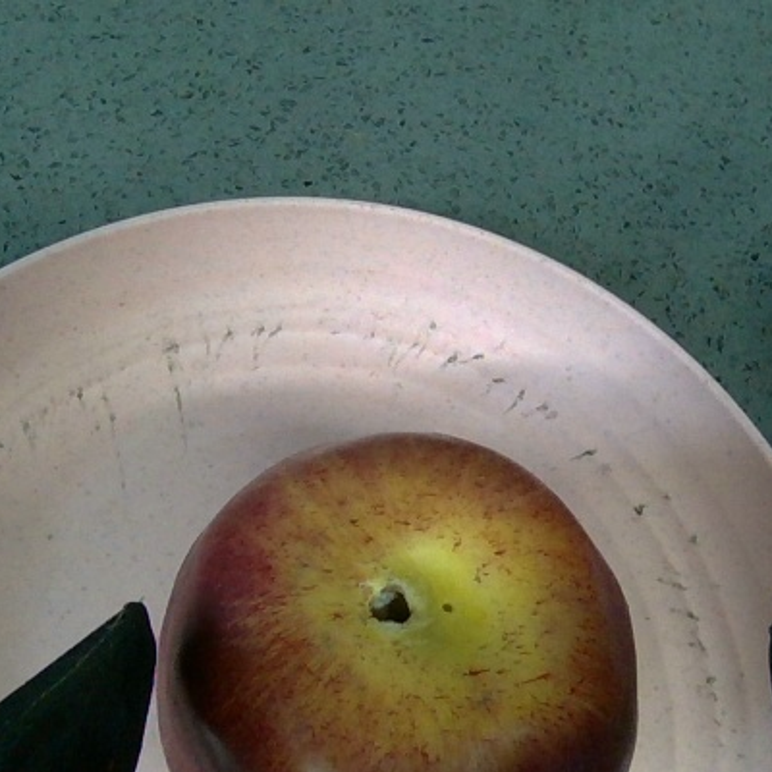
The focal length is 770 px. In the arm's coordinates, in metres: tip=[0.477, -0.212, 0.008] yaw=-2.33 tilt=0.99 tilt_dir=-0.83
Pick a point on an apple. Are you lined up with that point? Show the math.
Apple: at (400, 753)
Spot straight below the gripper: (455, 636)
Offset right in the picture ≈ -0.007 m
Offset up in the picture ≈ -0.015 m
Picture right, in the arm's axes = (cos(yaw), sin(yaw)) = (cos(-2.33), sin(-2.33)) = (-0.688, -0.725)
Picture up, in the arm's axes = (-sin(yaw), cos(yaw)) = (0.725, -0.688)
Move = offset right * picture right + offset up * picture up = -0.007 * (-0.688, -0.725) + (-0.015) * (0.725, -0.688) = (-0.006, 0.015) m
New position = tip + move = (0.477, -0.212) + (-0.006, 0.015) = (0.471, -0.197) m
Length of the move = sqrt((-0.006)^2 + 0.015^2) = 0.016 m
Lined up (within 0.02 m)? 0.016 < 0.02, so yes
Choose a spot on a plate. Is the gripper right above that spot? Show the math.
Plate: at (24, 444)
Spot straight below the gripper: (455, 636)
Offset right in the picture ≈ -0.085 m
Offset up in the picture ≈ 0.056 m
Picture right, in the arm's axes = (cos(yaw), sin(yaw)) = (cos(-2.33), sin(-2.33)) = (-0.688, -0.725)
Picture up, in the arm's axes = (-sin(yaw), cos(yaw)) = (0.725, -0.688)
Move = offset right * picture right + offset up * picture up = -0.085 * (-0.688, -0.725) + 0.056 * (0.725, -0.688) = (0.099, 0.023) m
New position = tip + move = (0.477, -0.212) + (0.099, 0.023) = (0.576, -0.189) m
Length of the move = sqrt(0.099^2 + 0.023^2) = 0.102 m
Lined up (within 0.02 m)? 0.102 >= 0.02, so no
